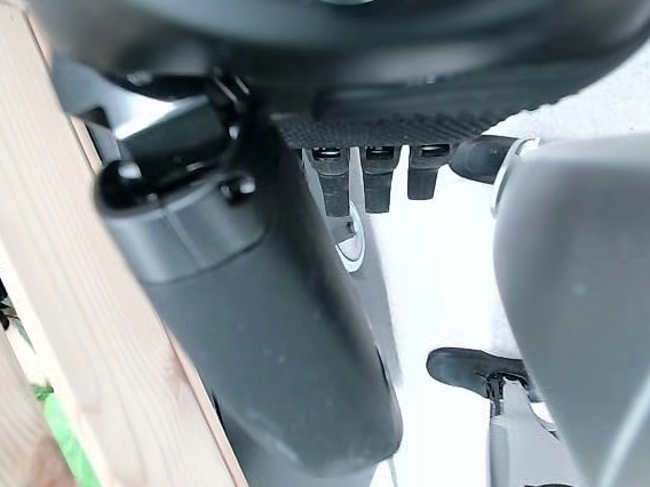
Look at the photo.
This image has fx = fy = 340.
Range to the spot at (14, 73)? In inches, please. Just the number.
8.8
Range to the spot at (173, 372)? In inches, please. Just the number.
9.8
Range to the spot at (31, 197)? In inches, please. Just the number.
8.3
